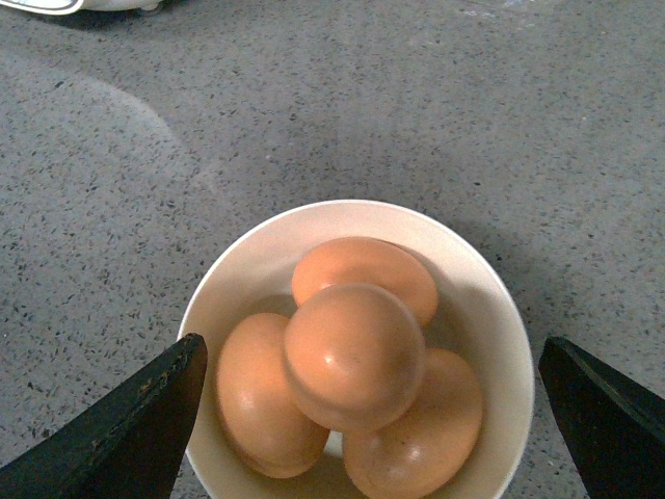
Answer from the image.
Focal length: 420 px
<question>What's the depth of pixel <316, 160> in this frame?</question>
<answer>About 22.0 centimetres</answer>
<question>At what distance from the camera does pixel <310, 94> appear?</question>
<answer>About 24.0 centimetres</answer>
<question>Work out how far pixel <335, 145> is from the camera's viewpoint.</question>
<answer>About 22.4 centimetres</answer>
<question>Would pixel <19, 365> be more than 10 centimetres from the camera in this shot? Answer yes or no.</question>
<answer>Yes</answer>
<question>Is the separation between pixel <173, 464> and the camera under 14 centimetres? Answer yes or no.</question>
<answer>Yes</answer>
